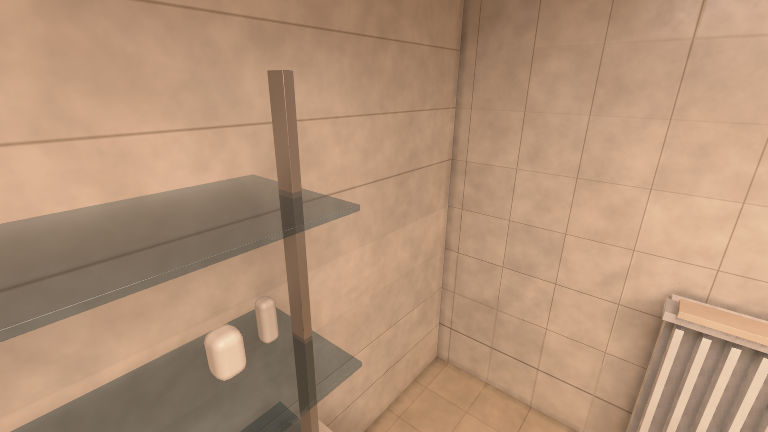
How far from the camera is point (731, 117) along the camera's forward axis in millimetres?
1364

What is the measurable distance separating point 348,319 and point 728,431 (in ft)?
5.338

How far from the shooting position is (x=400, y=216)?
74.18 inches

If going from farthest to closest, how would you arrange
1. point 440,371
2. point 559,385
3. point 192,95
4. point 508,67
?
point 440,371 → point 559,385 → point 508,67 → point 192,95

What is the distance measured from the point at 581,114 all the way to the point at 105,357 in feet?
6.599

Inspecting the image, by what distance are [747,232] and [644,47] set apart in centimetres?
84.8

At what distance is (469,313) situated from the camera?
2.393 metres

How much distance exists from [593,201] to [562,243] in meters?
0.272

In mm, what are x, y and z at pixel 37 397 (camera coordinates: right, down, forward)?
(-830, 435, 855)

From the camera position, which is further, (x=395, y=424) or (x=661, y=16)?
(x=395, y=424)

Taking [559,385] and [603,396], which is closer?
[603,396]

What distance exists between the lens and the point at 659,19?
1420 millimetres

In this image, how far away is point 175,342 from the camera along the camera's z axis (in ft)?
3.572

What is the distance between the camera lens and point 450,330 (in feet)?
8.330

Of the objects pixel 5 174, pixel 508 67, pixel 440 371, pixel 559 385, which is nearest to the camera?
pixel 5 174

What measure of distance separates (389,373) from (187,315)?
4.660ft

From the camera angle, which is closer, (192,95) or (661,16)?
(192,95)

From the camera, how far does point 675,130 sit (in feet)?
4.848

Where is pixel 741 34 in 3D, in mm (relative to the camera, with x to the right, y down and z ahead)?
(1295, -657, 1292)

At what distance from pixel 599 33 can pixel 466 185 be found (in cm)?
96.5

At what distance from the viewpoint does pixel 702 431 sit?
1491 millimetres

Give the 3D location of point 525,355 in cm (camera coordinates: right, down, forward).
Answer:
(87.5, 86.2, 220.5)

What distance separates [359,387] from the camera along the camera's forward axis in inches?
76.99
